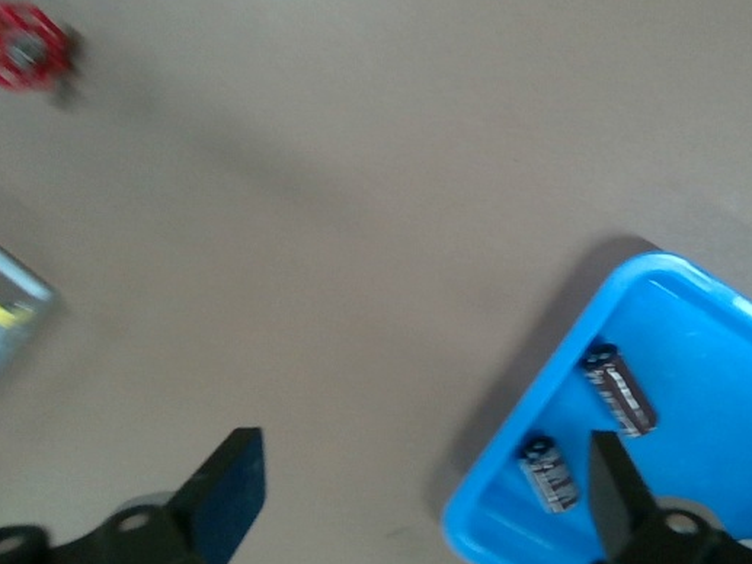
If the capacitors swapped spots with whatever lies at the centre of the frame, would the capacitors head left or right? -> left
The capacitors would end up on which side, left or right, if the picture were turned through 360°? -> right
